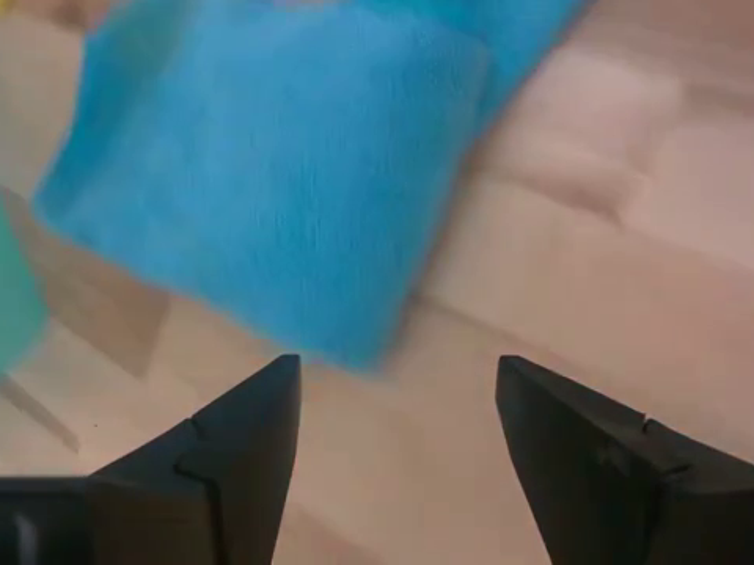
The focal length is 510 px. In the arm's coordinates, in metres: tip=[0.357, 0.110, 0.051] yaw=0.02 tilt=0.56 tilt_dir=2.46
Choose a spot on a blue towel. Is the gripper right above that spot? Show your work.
Blue towel: pixel (277, 124)
Spot straight below the gripper: (466, 339)
Offset right in the image ≈ -0.051 m
Offset up in the image ≈ 0.067 m
Image right, in the arm's axes = (cos(yaw), sin(yaw)) = (cos(0.02), sin(0.02)) = (1.000, 0.020)
Image up, in the arm's axes = (-sin(yaw), cos(yaw)) = (-0.020, 1.000)
Move = offset right × image right + offset up × image up = -0.051 × (1.000, 0.020) + 0.067 × (-0.020, 1.000) = (-0.052, 0.066) m
Target = tip + move = (0.357, 0.110) + (-0.052, 0.066) = (0.305, 0.176) m
Distance to move = √((-0.052)² + 0.066²) = 0.084 m
Lined up (within 0.02 m)? 0.084 ≥ 0.02, so no
